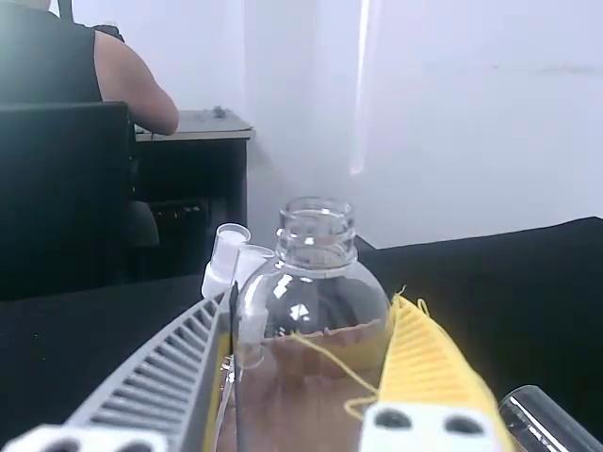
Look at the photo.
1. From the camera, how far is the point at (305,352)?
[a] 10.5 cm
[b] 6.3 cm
[a] 10.5 cm
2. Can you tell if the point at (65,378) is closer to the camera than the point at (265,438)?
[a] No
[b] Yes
[a] No
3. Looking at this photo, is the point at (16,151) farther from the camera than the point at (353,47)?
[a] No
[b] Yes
[a] No
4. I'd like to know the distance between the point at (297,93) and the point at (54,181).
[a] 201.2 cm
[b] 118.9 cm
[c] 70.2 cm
[b] 118.9 cm
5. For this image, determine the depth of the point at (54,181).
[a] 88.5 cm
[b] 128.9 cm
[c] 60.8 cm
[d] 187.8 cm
[c] 60.8 cm
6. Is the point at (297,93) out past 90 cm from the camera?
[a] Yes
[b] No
[a] Yes
